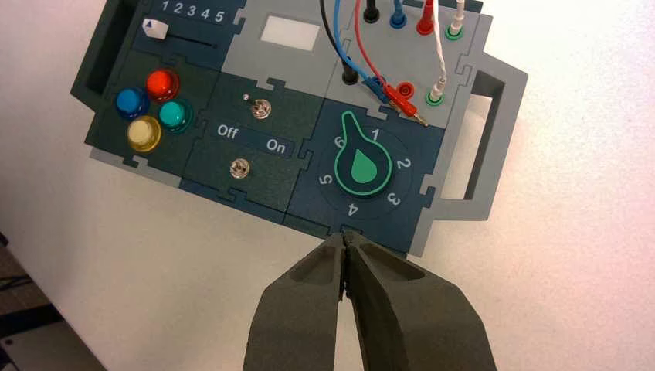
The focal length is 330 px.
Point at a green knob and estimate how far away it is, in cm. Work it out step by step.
Location: (361, 164)
Endpoints: (338, 151), (391, 159)
Span in pixels = √((391 − 338)² + (159 − 151)²) = 54 px
True span ≈ 3.8 cm
Distance = focal length × true span / span in pixels = 330 × 3.8 / 54 = 23.2 cm
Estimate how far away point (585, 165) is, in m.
0.306
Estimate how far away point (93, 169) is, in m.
0.399
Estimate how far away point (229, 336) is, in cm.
34.4
